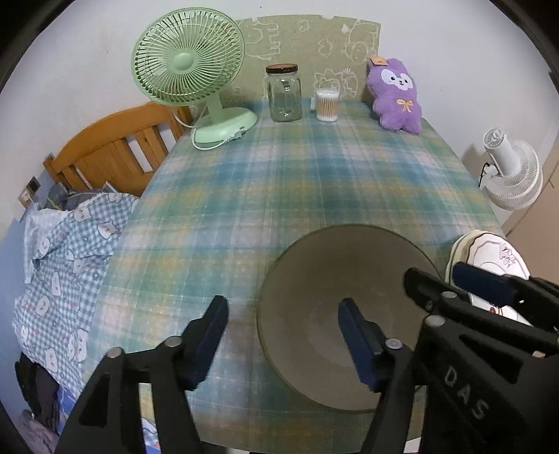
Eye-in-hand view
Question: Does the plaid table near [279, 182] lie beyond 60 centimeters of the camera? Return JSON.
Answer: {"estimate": false}

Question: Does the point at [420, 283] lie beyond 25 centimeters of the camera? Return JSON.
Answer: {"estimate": false}

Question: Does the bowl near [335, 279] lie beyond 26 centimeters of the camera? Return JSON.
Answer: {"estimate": false}

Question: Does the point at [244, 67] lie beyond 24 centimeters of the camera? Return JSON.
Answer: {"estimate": true}

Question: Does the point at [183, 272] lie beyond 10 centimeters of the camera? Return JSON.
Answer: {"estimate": true}

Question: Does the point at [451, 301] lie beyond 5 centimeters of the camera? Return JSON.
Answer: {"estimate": true}

